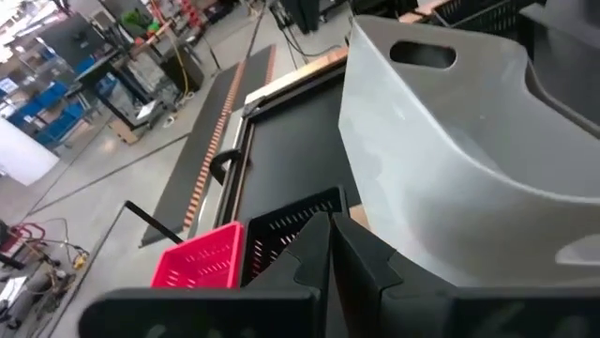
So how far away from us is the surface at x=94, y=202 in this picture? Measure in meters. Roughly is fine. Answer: 3.26
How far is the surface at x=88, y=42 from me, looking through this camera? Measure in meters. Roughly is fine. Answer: 3.40
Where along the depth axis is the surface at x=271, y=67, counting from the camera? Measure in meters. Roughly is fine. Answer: 3.40
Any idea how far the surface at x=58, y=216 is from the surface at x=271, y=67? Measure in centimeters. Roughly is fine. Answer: 299
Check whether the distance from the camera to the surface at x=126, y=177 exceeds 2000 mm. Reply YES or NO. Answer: YES
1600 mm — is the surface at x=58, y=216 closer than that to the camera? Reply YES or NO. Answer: NO
